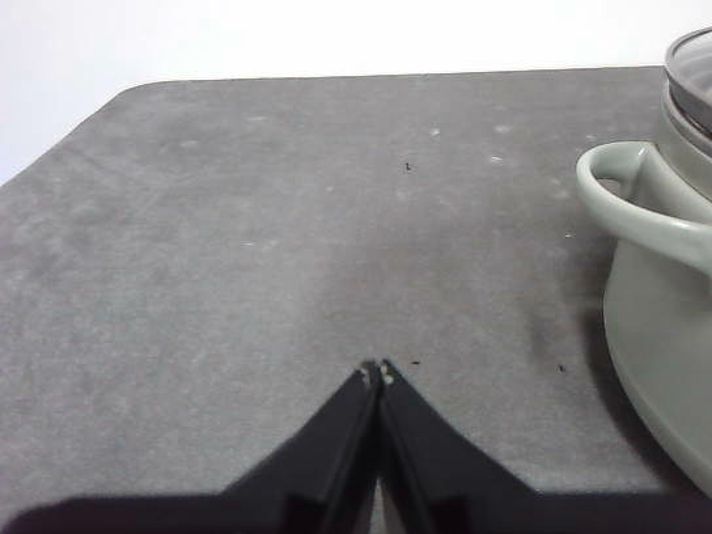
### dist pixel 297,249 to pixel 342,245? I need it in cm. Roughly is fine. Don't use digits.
Three centimetres.

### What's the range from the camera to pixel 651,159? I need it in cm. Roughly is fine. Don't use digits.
Twenty-one centimetres.

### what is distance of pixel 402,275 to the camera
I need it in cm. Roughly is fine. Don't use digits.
Thirty-seven centimetres.

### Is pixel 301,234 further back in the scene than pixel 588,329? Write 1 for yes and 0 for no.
1

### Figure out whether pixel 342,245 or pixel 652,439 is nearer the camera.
Pixel 652,439.

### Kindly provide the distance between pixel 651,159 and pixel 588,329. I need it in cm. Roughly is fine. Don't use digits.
Thirteen centimetres.

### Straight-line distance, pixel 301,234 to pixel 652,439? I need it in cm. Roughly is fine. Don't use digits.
Twenty-five centimetres.

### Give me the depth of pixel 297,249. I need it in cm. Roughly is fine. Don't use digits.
Forty centimetres.

